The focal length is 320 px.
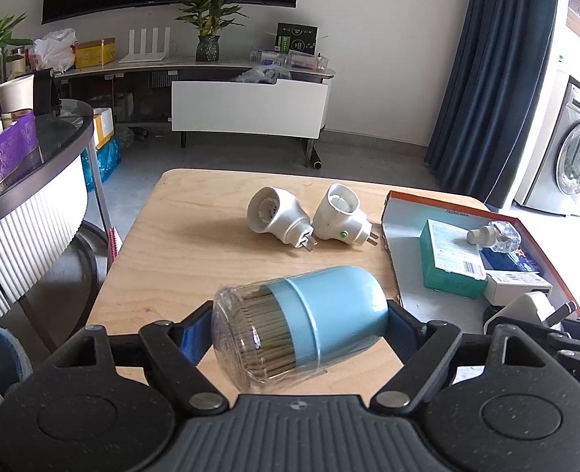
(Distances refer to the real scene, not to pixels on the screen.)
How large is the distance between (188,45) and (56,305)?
1.21 meters

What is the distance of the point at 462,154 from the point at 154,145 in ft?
4.70

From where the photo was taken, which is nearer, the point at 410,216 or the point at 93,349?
the point at 93,349

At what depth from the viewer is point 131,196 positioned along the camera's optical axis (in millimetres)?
1028

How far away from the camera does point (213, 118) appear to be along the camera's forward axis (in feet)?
3.58

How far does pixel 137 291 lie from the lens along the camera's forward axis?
26.5cm

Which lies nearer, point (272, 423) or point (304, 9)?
point (272, 423)

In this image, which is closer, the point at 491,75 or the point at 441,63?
the point at 491,75

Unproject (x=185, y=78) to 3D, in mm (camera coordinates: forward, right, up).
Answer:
(1071, -408, 606)

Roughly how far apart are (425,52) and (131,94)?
1.43 m

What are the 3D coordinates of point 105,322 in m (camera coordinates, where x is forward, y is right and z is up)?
(0.230, -0.158, -0.074)

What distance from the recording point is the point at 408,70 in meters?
1.38

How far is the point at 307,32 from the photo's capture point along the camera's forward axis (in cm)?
121.6

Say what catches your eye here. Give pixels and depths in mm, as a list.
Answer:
- blue toothpick jar [302, 322]: 106 mm
- wooden table [201, 250]: 322 mm

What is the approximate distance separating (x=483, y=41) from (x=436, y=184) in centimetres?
75.0

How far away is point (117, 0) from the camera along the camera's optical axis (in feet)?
3.27

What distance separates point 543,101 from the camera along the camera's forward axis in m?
0.93

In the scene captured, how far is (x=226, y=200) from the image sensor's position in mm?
404
